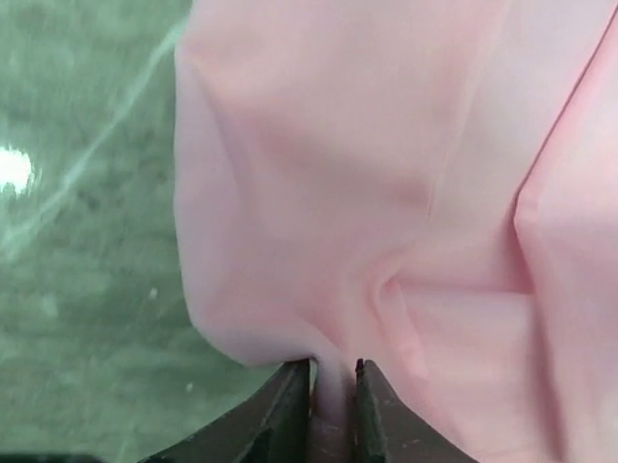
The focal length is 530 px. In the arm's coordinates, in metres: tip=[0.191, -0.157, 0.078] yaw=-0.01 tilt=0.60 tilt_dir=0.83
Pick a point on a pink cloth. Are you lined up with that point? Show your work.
Pink cloth: at (446, 180)
Spot straight below the gripper: (332, 369)
Error right in the picture ~ 0.076 m
Error up in the picture ~ 0.035 m
Picture right, in the arm's axes = (cos(yaw), sin(yaw)) = (cos(-0.01), sin(-0.01)) = (1.000, -0.010)
Picture up, in the arm's axes = (-sin(yaw), cos(yaw)) = (0.010, 1.000)
Move = error right * picture right + error up * picture up = 0.076 * (1.000, -0.010) + 0.035 * (0.010, 1.000) = (0.076, 0.034) m
Goal = tip + move = (0.191, -0.157) + (0.076, 0.034) = (0.267, -0.123) m
Distance to move = sqrt(0.076**2 + 0.034**2) = 0.083 m
Lined up (within 0.02 m)? 0.083 >= 0.02, so no
